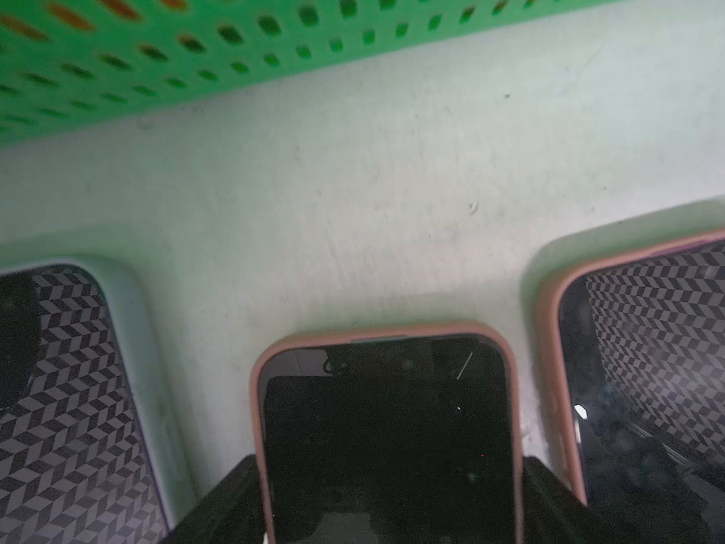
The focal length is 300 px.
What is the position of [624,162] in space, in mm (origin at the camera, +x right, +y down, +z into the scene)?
(76, -30, 89)

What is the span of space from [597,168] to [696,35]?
43 millimetres

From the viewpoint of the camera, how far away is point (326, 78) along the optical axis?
0.285ft

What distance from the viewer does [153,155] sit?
87mm

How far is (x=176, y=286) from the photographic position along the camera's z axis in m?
0.089

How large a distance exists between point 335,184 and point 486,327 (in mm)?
55

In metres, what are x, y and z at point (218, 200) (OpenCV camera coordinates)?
(-0.042, -0.020, 0.088)

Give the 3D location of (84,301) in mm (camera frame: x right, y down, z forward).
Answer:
(-77, 8, 82)

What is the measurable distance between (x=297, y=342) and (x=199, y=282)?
1.40 inches

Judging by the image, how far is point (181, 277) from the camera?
8.9 cm

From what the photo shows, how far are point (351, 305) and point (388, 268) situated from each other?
0.015 meters

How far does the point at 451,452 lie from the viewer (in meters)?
0.082

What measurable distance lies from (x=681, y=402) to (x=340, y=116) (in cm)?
12.5

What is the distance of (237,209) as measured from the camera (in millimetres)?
89

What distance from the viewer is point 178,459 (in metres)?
0.089

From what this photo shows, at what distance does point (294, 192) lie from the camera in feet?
0.291

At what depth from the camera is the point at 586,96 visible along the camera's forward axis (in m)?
0.088

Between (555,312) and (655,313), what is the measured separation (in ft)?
0.093
